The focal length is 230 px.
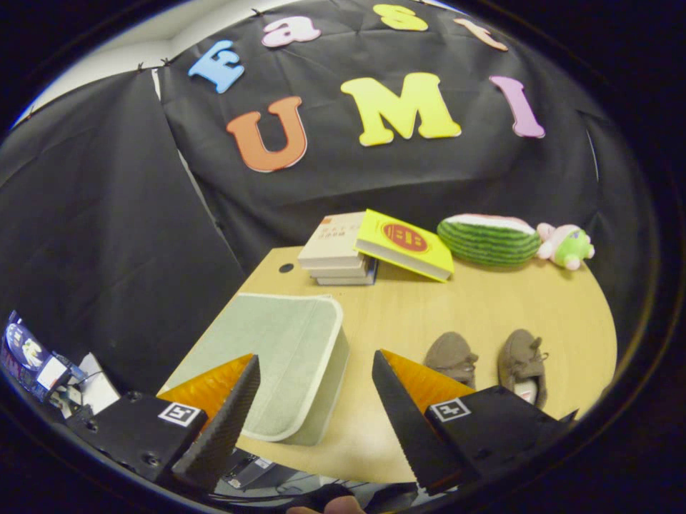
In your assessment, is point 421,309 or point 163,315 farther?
point 163,315

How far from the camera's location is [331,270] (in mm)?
617

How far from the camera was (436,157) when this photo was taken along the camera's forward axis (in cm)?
68.6

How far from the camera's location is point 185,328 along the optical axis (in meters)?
0.875

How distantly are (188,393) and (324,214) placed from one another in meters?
0.874

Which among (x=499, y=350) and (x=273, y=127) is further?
(x=273, y=127)

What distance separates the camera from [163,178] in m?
0.757

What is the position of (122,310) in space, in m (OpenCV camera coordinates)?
(-0.894, 0.248, 0.614)

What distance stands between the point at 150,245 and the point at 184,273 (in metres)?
0.226

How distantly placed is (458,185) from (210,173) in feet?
3.345

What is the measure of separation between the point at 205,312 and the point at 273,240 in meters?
0.538

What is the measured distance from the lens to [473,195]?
2.373ft

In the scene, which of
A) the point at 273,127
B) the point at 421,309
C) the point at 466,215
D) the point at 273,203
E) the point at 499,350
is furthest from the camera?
the point at 273,203

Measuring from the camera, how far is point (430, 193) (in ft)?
2.502

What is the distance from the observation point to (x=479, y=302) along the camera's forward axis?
480 millimetres

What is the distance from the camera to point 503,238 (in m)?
0.477

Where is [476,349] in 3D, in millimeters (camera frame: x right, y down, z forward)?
(269, 199, 369)

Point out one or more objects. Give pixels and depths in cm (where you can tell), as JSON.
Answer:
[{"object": "wooden table", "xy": [491, 307], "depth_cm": 45.3}, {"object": "pale green storage box", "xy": [277, 350]}, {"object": "yellow book", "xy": [406, 244], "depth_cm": 58.4}, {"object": "small pink-and-green plush", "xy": [567, 246]}, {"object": "watermelon plush", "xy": [488, 239], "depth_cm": 50.3}]
